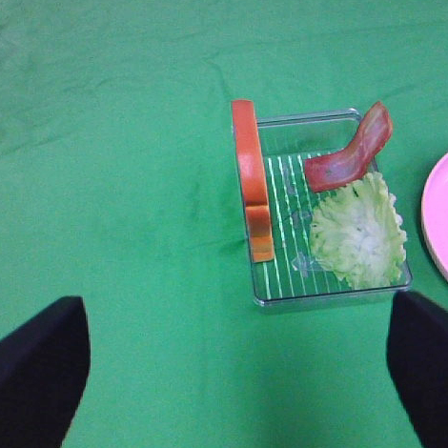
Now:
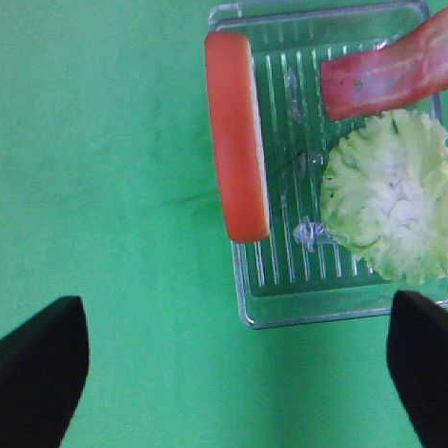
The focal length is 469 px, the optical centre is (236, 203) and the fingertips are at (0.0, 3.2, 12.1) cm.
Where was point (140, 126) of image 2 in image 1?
[185, 198]
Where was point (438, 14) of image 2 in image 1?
[366, 115]
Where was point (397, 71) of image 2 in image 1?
[352, 160]
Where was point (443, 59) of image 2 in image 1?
[372, 136]
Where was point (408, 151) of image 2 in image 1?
[365, 203]
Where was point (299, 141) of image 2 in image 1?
[293, 205]
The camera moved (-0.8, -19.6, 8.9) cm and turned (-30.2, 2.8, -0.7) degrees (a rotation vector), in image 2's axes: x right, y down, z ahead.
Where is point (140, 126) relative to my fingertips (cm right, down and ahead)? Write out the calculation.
In image 1: (185, 198)
Lens distortion: small
With the camera's turn undone = (185, 198) rotated by (30.2, -2.8, 0.7) degrees = (152, -79)
Disparity in y = -79 − 126 = -205 px
Pixels from centre = -79 − 203 = -282 px
Depth = (focal length × move down − pixels from centre × move ahead) ÷ disparity = (469 × (-19.6) − (-282) × 8.9) ÷ (-205) = (-9192.4 − (-2509.8)) ÷ (-205) = -6682.6 ÷ (-205) = 32.6 cm
Right of the camera = (x − centre x) × depth ÷ focal length = (140 − 236) × 32.6 ÷ 469 = -6.7 cm
Down from the camera = (y − centre y) × depth ÷ focal length = (126 − 203) × 32.6 ÷ 469 = -5.4 cm
From the fingertips = (right, down, depth) − fingertips = (-6.7, -5.4, 32.6) − (0.0, 3.2, 12.1) = (-6.7, -8.6, 20.5) cm
Between the fingers? no
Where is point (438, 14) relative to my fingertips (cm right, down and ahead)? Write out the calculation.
In image 1: (366, 115)
Lens distortion: small
With the camera's turn undone = (366, 115) rotated by (30.2, -2.8, 0.7) degrees = (379, -196)
Disparity in y = -196 − 14 = -210 px
Pixels from centre = -196 − 203 = -399 px
Depth = (focal length × move down − pixels from centre × move ahead) ÷ disparity = (469 × (-19.6) − (-399) × 8.9) ÷ (-210) = (-9192.4 − (-3551.1)) ÷ (-210) = -5641.3 ÷ (-210) = 26.9 cm
Right of the camera ≈ 11.5 cm
Down from the camera ≈ -10.7 cm
From the fingertips = (right, down, depth) − fingertips = (11.5, -10.7, 26.9) − (0.0, 3.2, 12.1) = (11.5, -13.9, 14.8) cm
Between the fingers? no
